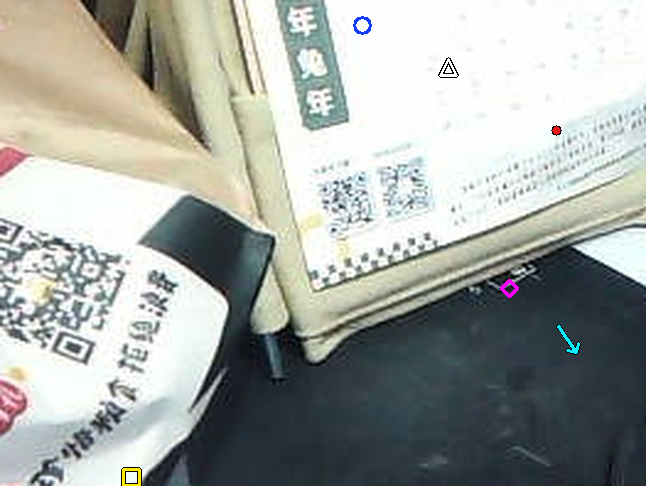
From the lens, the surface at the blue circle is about 337 mm away.
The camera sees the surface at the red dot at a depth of 379 mm.
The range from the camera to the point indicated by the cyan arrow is 353 mm.
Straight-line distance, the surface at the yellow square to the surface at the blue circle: 164 mm.
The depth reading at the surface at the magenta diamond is 381 mm.
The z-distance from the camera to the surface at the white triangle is 354 mm.
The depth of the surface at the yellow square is 229 mm.
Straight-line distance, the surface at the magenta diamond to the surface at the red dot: 56 mm.
